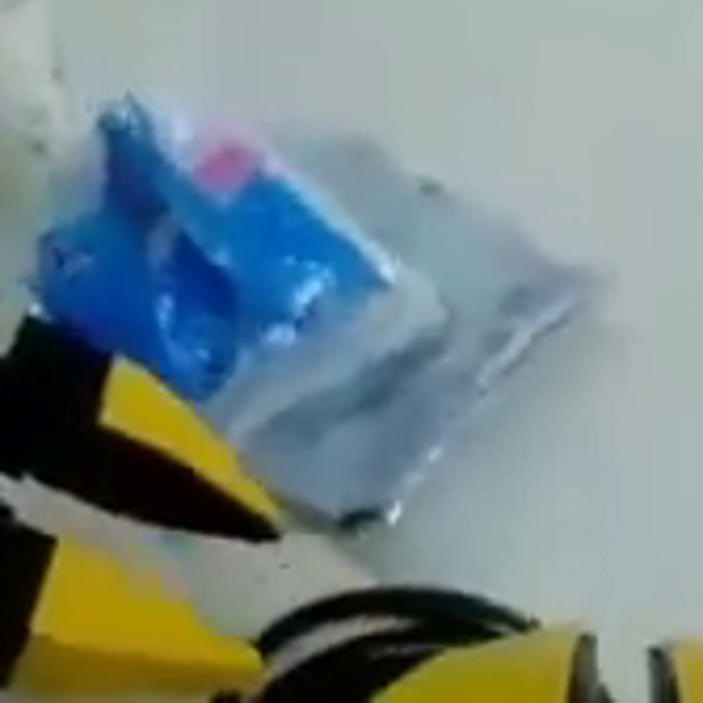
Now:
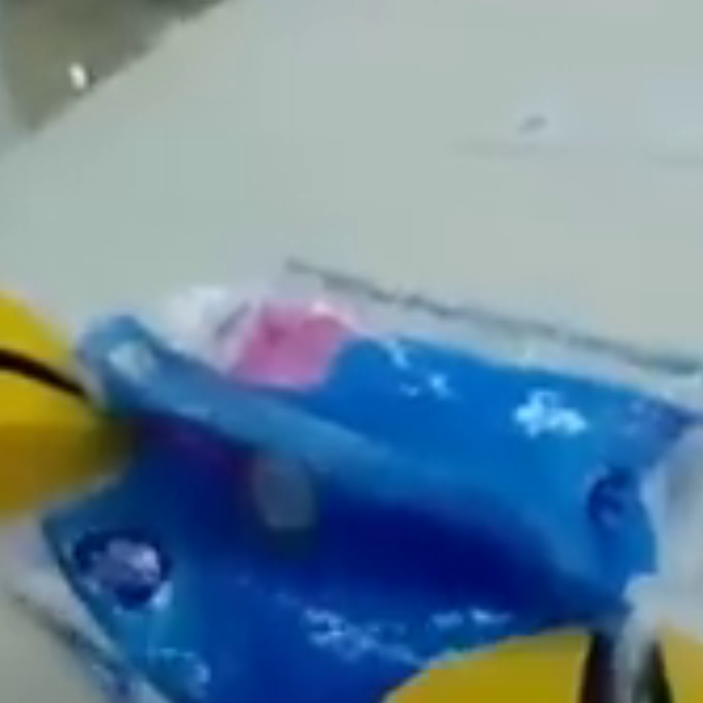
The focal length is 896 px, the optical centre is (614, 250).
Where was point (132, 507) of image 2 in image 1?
moved
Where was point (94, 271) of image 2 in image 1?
[176, 13]
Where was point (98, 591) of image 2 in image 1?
moved
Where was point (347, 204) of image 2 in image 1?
out of view
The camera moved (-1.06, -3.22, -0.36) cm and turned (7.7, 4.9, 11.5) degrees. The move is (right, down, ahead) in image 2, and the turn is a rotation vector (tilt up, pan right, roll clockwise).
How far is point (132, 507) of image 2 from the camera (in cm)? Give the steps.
In image 1: it moved, so can't triangulate
Depth ≈ 16.1 cm
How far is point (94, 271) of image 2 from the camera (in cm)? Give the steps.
In image 1: (176, 13)
Lens distortion: too large to triangulate
Depth ≈ 46.7 cm
